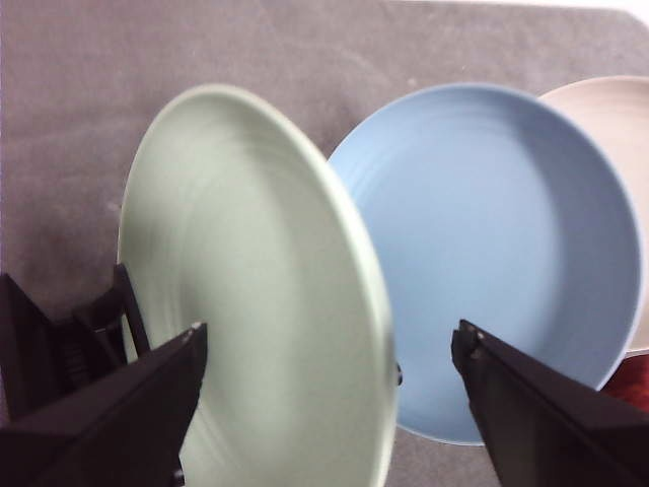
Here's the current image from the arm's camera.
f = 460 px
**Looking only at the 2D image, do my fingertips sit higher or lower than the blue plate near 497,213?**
lower

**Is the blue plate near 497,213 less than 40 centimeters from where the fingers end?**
yes

